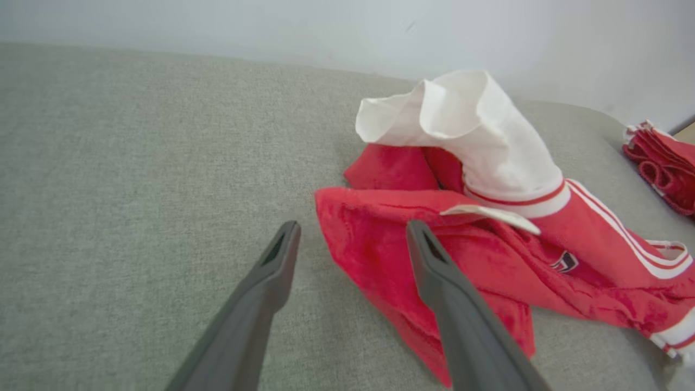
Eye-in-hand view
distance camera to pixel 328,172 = 19 centimetres
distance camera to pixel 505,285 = 13 centimetres
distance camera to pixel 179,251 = 13 centimetres
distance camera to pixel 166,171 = 16 centimetres
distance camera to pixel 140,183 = 15 centimetres
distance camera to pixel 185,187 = 16 centimetres
